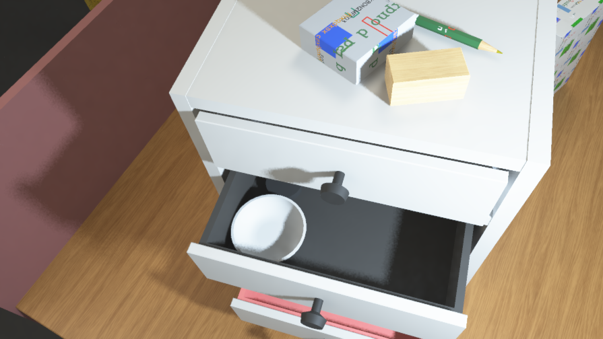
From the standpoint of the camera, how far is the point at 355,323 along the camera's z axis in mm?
725

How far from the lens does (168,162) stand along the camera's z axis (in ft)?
3.500

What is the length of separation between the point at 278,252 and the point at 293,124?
0.200m

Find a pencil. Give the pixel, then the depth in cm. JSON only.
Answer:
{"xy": [453, 33], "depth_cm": 44.0}

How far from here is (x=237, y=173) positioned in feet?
1.841

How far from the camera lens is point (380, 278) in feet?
1.785

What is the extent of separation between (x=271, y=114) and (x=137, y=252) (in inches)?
25.77

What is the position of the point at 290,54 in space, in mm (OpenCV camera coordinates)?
(-11, -111, 455)

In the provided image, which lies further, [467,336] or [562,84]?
[562,84]

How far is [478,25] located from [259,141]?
0.785ft

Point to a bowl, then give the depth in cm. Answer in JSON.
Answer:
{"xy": [269, 227], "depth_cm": 58.5}

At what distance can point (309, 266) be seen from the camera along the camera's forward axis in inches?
22.00

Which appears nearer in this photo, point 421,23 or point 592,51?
point 421,23

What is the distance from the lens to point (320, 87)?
0.430 m

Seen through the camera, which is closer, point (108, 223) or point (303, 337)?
point (303, 337)

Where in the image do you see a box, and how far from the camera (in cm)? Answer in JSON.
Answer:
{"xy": [356, 35], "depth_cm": 41.9}

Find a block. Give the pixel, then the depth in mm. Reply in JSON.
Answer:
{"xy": [426, 76], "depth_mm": 387}

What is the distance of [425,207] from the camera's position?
45.8cm

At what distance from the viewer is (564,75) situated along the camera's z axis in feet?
3.355

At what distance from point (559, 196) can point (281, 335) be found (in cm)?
61.4

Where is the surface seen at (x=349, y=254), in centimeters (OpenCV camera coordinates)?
(5.7, 10.2, 56.3)
